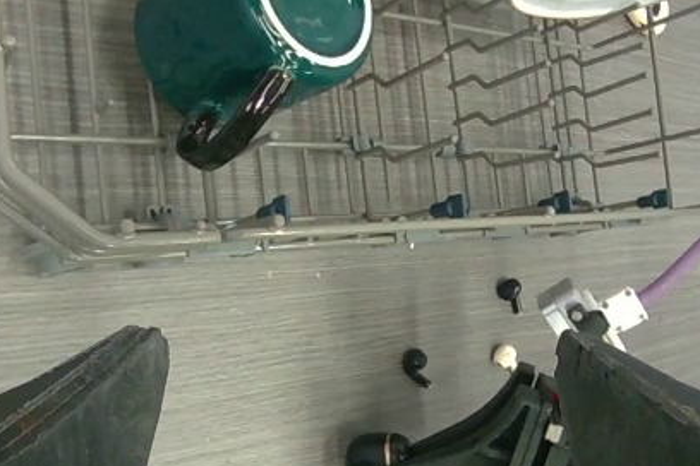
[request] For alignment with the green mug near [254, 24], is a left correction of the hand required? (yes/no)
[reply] yes
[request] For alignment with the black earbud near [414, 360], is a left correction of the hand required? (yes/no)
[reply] no
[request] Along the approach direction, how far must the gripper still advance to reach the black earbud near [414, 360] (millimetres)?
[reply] The black earbud near [414, 360] is 159 millimetres ahead.
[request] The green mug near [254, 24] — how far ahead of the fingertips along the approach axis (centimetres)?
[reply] Around 17.2 centimetres to go.
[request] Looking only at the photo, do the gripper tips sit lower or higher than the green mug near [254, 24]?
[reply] The gripper tips are lower in the photo.
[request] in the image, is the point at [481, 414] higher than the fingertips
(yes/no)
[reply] No.
